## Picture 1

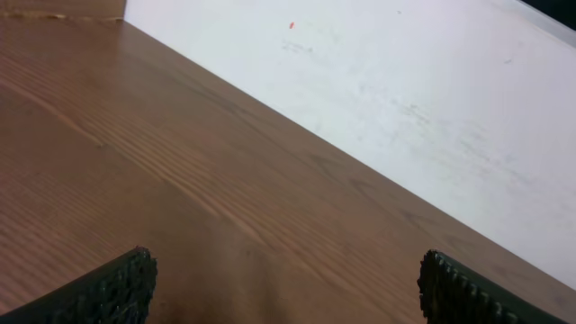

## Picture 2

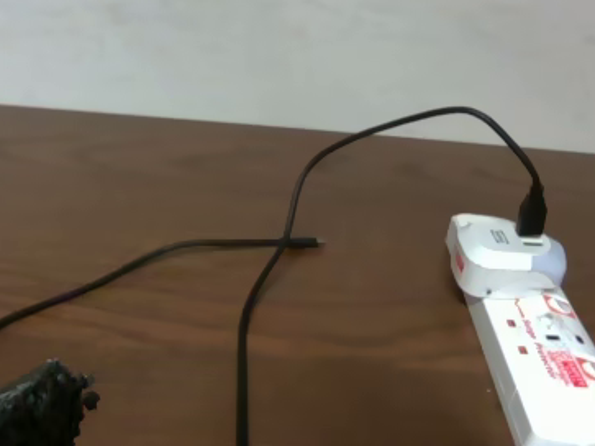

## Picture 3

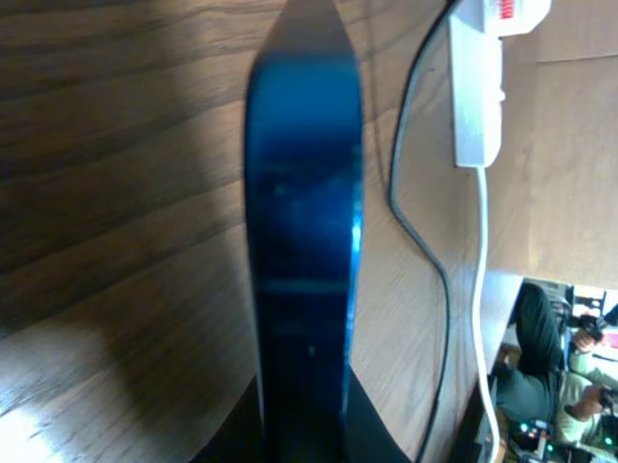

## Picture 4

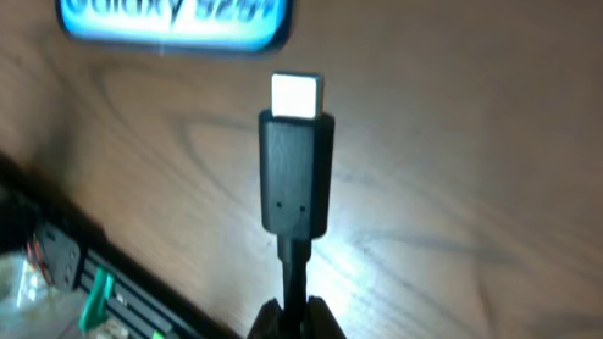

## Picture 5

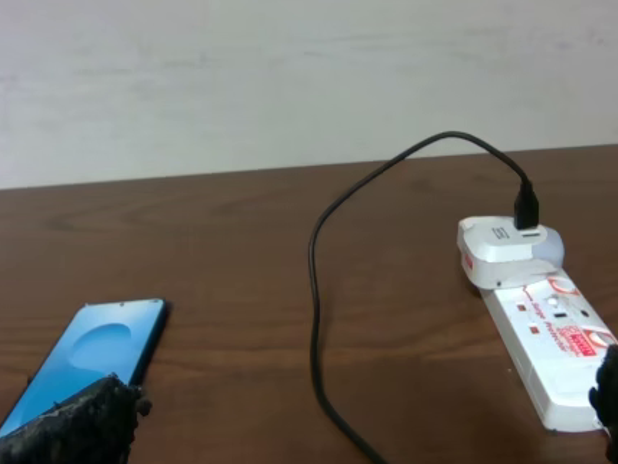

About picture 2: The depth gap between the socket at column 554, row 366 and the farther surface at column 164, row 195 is 18.7 centimeters.
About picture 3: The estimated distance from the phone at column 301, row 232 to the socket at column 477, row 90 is 30.4 centimeters.
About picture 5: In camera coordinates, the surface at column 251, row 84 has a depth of 57.3 centimeters.
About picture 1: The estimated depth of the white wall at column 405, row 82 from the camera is 54.1 centimeters.
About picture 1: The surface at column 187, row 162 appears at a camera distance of 36.9 centimeters.
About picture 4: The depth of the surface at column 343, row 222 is 32.0 centimeters.
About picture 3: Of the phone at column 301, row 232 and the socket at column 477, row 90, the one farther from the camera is the socket.
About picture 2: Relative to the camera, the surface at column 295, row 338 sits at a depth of 33.4 centimeters.
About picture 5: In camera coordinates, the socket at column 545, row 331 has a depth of 28.3 centimeters.
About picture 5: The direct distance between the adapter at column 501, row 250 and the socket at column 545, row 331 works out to 6.0 centimeters.
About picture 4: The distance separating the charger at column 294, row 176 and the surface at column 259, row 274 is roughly 29.5 centimeters.
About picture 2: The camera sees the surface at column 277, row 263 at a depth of 39.8 centimeters.
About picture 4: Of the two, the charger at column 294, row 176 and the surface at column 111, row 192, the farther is the surface at column 111, row 192.
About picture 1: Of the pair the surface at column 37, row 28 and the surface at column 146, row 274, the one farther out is the surface at column 37, row 28.
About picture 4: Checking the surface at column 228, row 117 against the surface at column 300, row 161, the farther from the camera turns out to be the surface at column 228, row 117.
